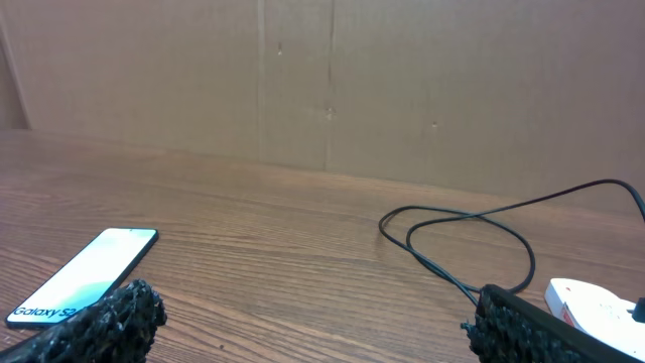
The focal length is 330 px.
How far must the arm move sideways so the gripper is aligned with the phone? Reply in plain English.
From here, 254 mm to the left.

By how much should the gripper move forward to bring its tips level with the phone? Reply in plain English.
Approximately 212 mm.

